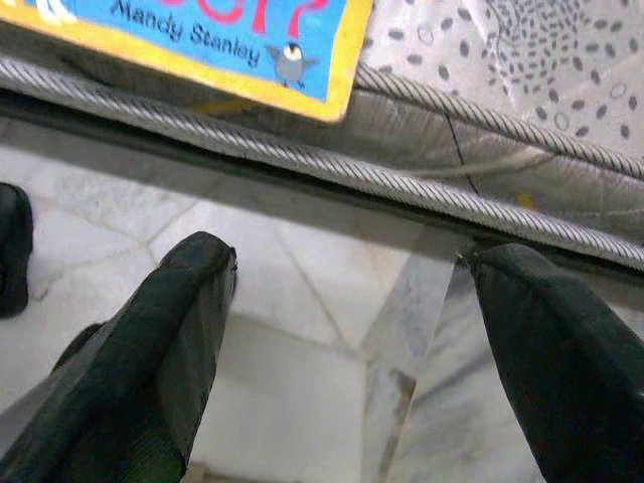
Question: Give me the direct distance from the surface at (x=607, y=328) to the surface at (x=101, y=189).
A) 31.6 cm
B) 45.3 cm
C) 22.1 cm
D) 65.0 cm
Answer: D) 65.0 cm

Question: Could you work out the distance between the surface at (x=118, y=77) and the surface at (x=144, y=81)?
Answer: 1.7 cm

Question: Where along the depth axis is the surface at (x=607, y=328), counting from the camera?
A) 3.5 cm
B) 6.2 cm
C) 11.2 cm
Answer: B) 6.2 cm

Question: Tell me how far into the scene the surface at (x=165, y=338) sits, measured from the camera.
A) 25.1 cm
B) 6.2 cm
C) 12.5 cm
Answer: B) 6.2 cm

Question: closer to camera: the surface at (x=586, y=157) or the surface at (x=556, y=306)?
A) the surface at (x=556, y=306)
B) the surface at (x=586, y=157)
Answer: A) the surface at (x=556, y=306)

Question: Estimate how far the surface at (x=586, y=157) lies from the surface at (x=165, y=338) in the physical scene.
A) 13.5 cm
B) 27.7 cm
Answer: B) 27.7 cm

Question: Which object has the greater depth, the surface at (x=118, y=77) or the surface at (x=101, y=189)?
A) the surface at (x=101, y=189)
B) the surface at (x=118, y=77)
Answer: A) the surface at (x=101, y=189)

